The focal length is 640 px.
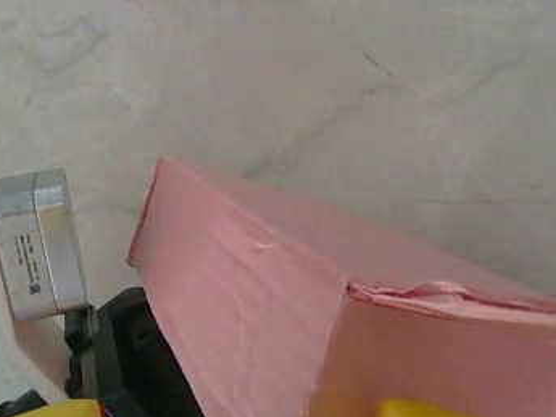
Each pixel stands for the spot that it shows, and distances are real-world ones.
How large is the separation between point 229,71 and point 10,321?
207 millimetres

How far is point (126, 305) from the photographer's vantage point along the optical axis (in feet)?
0.773

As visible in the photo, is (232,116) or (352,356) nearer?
(352,356)

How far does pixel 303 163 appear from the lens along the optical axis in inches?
13.13

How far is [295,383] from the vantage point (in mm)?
98

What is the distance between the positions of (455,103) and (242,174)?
118 mm

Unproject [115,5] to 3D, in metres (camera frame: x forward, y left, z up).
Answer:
(0.406, 0.107, 0.134)

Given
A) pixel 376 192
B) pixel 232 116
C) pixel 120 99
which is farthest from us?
pixel 120 99

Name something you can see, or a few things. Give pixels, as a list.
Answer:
- box (266,337)

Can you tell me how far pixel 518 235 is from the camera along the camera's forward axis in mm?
282

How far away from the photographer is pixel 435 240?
298mm

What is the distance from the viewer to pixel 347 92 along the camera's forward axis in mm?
324

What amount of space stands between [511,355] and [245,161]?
262 millimetres

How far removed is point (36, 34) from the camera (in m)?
0.444

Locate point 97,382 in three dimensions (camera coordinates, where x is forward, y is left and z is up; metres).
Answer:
(0.199, 0.058, -0.056)

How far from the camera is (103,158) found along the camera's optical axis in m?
0.404

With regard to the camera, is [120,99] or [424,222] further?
[120,99]

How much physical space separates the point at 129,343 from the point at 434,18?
0.671 feet
